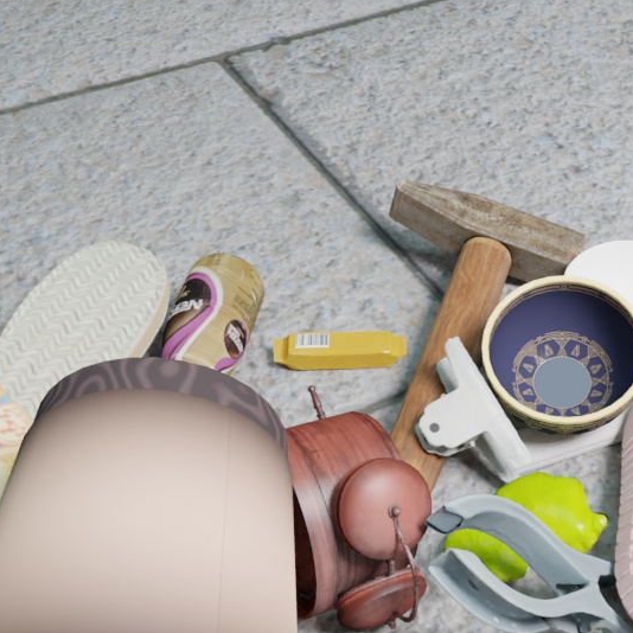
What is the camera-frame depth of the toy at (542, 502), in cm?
69.6
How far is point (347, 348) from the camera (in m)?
0.806
